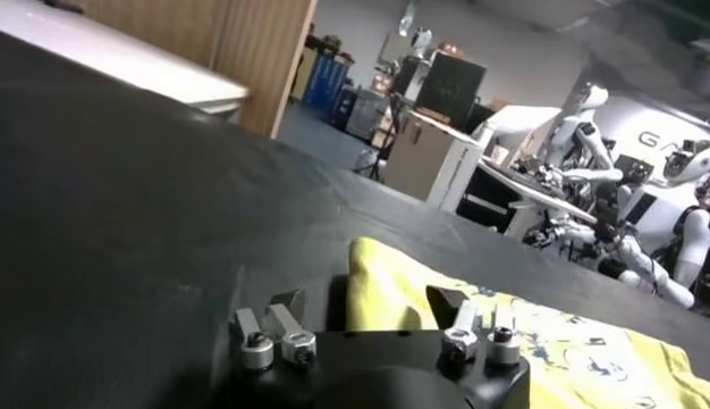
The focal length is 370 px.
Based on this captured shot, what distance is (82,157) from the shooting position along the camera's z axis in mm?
300

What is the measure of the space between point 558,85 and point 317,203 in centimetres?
723.3

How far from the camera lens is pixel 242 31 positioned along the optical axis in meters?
1.22

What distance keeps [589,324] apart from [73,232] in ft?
1.23

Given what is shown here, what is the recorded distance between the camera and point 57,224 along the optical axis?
216 millimetres

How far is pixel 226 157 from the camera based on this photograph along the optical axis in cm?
43.6

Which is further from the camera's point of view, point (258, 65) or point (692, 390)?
point (258, 65)

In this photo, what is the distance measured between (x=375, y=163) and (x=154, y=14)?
2708 millimetres

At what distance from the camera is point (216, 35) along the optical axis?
4.325 feet

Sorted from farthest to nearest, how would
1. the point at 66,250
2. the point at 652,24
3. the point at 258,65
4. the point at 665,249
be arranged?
the point at 652,24
the point at 665,249
the point at 258,65
the point at 66,250

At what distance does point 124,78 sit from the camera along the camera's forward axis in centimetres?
60.7

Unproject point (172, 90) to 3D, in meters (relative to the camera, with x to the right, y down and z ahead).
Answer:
(-0.339, -0.212, 0.691)

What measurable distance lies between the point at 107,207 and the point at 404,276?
0.697ft

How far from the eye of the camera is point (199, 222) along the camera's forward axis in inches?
11.09

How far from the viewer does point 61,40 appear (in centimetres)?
68.1

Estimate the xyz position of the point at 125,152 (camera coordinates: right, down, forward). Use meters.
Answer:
(-0.212, -0.047, 0.341)

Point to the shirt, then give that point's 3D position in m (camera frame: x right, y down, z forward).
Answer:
(580, 361), at (0.163, 0.114, 0.267)

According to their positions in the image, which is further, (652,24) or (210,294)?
(652,24)
